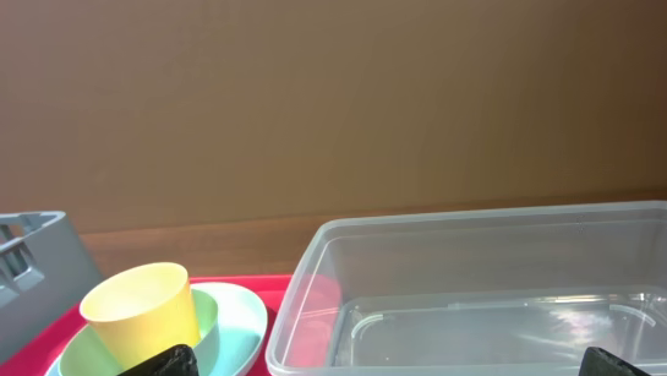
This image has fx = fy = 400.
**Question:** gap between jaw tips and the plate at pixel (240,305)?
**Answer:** ~34.1 centimetres

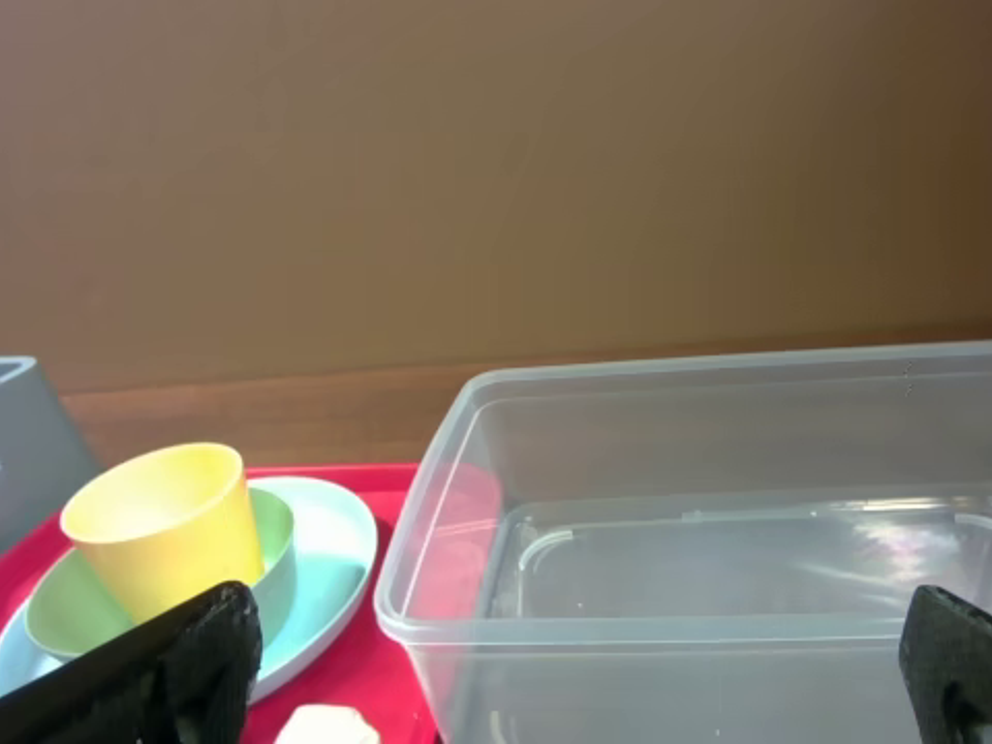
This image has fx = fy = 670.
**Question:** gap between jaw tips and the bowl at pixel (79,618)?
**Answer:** ~32.2 centimetres

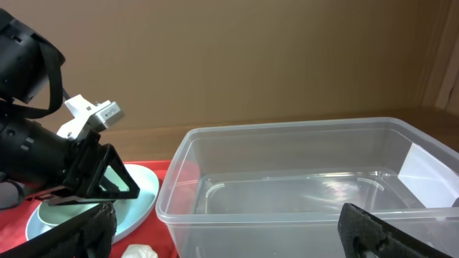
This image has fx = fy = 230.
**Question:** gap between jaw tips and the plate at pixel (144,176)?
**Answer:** ~33.9 centimetres

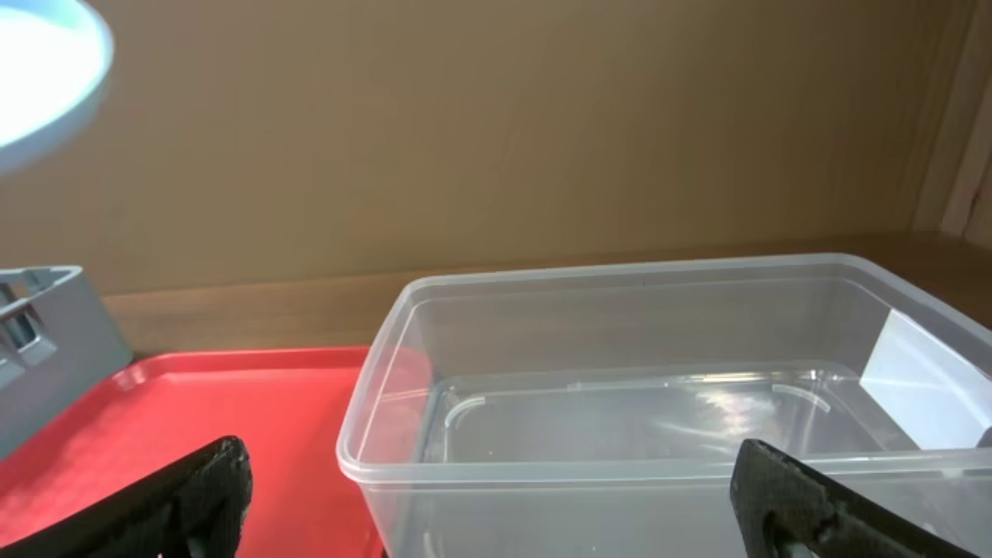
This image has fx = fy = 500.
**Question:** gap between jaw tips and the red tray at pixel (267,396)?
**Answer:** ~38.1 centimetres

